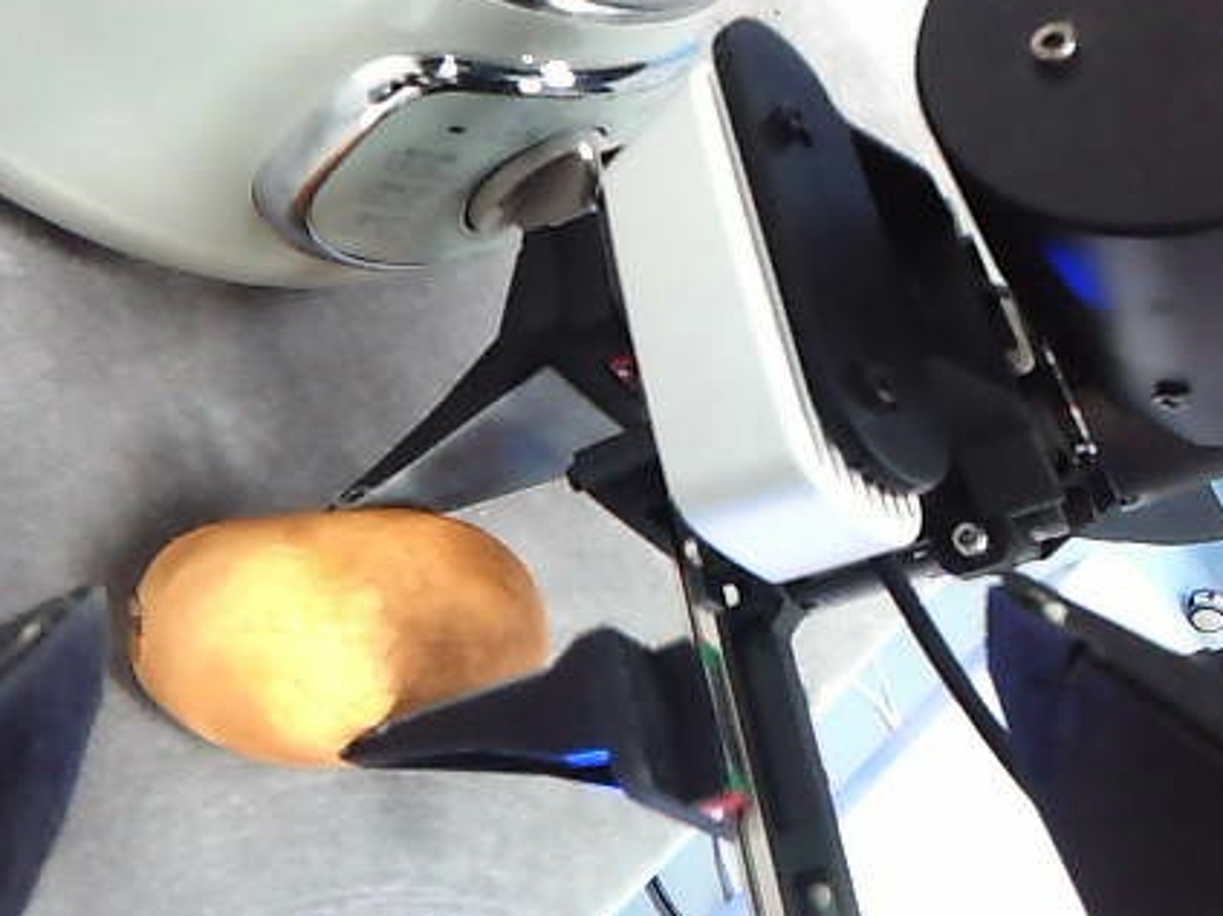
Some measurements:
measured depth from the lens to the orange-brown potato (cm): 25.5
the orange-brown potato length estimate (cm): 8.5
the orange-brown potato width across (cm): 4.5
